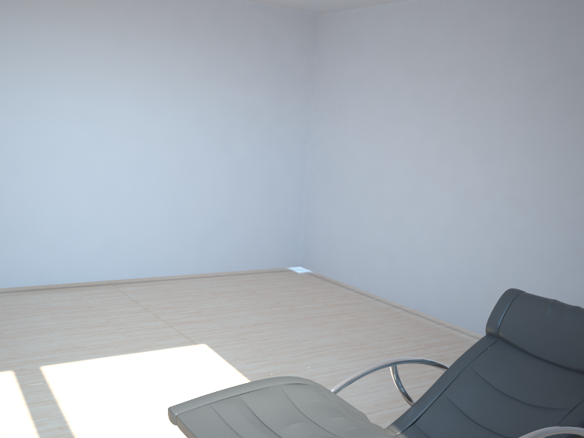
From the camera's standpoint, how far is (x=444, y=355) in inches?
204

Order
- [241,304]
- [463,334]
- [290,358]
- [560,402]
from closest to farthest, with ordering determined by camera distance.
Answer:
[560,402] → [290,358] → [463,334] → [241,304]

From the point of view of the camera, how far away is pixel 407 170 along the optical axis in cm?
634

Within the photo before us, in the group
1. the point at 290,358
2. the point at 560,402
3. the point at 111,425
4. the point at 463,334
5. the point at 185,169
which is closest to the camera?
the point at 560,402

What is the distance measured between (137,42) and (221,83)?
0.98m

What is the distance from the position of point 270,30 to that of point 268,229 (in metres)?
2.18

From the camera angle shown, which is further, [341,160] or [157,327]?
[341,160]

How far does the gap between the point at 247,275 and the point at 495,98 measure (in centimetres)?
327

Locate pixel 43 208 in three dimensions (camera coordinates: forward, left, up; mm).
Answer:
(5995, 2288, 99)

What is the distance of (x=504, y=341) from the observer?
127 inches

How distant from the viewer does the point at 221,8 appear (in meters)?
6.71

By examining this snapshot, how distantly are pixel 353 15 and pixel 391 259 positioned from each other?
258 cm

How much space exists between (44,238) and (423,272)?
3542 millimetres

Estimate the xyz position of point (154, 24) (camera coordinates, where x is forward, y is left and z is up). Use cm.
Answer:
(633, 132, 188)

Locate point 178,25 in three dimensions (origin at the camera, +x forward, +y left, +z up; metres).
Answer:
(6.47, 1.12, 1.91)

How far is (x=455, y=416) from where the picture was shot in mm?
2948

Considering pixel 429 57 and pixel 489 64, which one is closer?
pixel 489 64

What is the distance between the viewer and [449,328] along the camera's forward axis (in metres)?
5.92

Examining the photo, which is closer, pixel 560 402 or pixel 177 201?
pixel 560 402

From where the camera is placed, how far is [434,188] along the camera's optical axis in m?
6.07

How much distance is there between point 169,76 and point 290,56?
148 cm

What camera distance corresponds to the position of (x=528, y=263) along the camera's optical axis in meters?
5.27

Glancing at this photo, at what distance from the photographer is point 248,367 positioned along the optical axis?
459 centimetres
